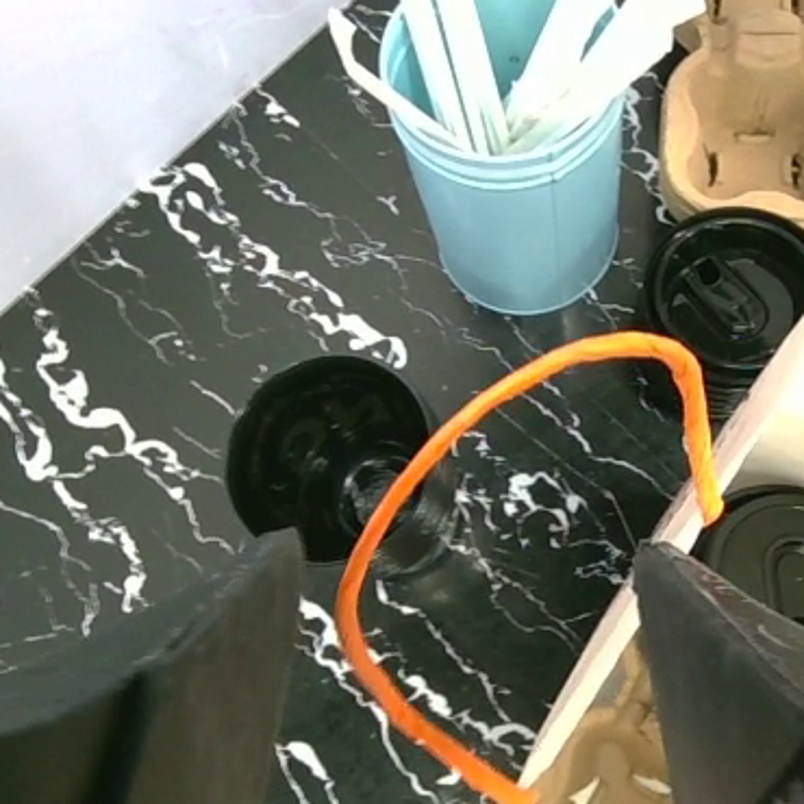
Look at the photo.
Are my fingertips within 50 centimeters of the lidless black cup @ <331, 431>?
Yep
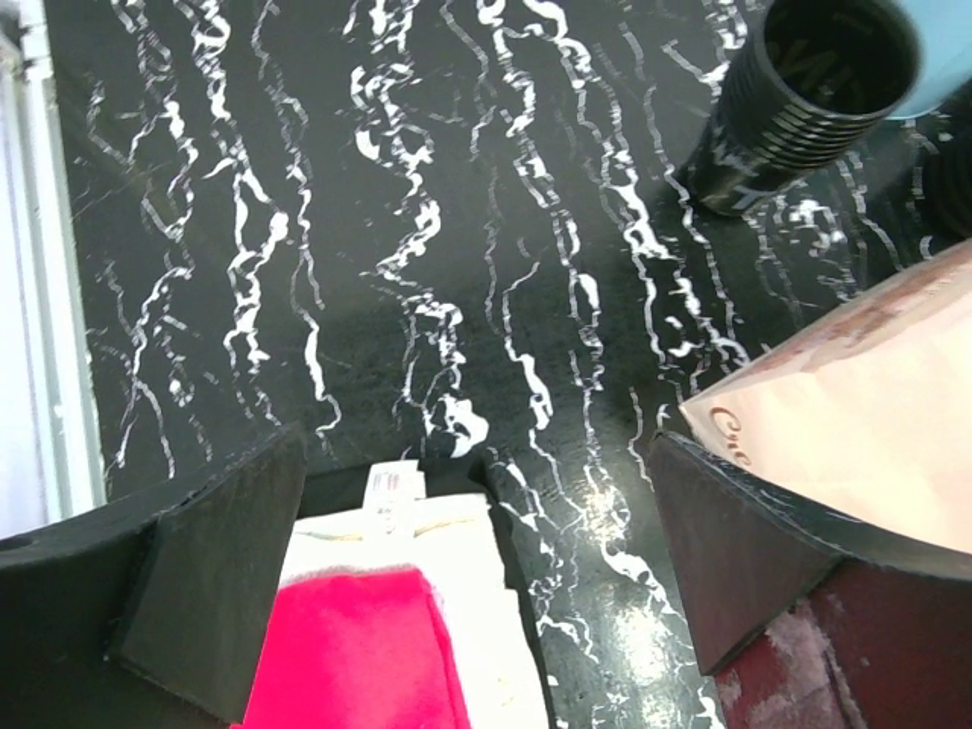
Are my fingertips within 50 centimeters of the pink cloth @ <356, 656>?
Yep
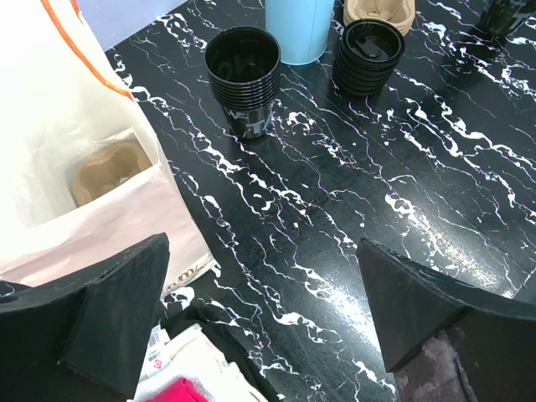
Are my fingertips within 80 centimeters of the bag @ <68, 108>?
Yep
